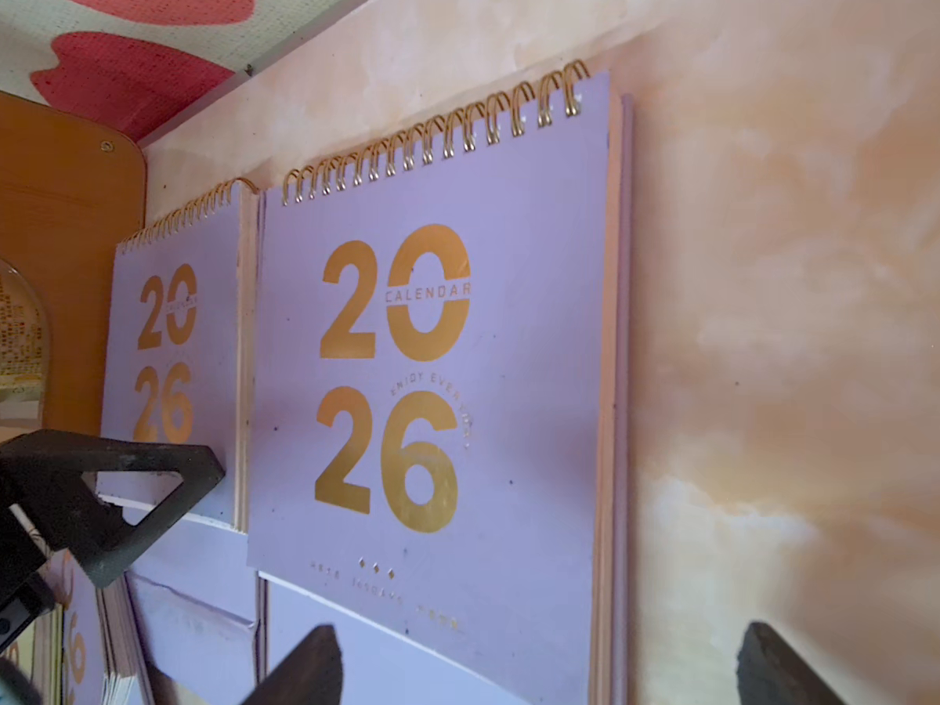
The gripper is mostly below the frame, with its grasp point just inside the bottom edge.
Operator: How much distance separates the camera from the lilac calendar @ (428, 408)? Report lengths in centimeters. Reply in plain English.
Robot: Maybe 15.2 cm.
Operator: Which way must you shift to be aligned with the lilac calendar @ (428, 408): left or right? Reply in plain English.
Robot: The lilac calendar @ (428, 408)? left.
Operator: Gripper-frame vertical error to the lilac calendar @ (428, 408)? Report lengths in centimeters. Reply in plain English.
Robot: Moving 0.8 cm up aligns it.
